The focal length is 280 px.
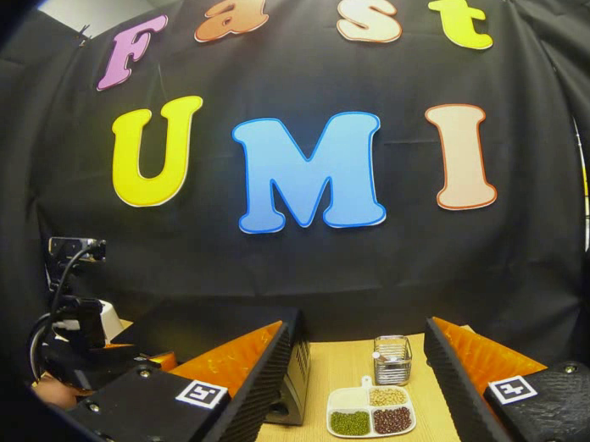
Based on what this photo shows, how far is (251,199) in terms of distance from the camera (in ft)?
2.186

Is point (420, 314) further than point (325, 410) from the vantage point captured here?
Yes

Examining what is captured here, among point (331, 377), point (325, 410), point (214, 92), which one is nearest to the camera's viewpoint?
point (325, 410)

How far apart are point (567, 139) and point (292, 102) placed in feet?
2.834

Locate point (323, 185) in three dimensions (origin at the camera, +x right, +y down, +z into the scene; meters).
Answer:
(0.067, -0.096, 0.646)

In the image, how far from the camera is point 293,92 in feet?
2.142

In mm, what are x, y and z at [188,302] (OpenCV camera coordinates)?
(-313, 260, 705)

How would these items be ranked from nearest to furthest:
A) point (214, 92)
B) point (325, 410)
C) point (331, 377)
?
point (325, 410), point (331, 377), point (214, 92)

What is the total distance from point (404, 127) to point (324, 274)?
479mm

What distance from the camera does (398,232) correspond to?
0.635 metres

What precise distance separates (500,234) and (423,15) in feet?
2.926

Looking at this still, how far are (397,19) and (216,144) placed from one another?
749mm

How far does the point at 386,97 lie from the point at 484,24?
24.91 inches

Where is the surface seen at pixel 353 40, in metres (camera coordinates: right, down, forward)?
(0.143, -0.619, 0.635)

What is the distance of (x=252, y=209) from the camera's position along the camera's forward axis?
667mm

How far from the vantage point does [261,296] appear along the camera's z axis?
0.686 metres

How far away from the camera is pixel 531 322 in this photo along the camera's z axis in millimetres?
560

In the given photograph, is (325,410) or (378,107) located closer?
(325,410)

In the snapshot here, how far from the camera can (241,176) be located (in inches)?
26.50

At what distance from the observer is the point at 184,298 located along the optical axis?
0.707 meters

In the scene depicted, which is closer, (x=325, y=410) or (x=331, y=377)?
(x=325, y=410)

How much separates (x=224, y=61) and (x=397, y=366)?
100.6 centimetres

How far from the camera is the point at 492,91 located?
0.573 m
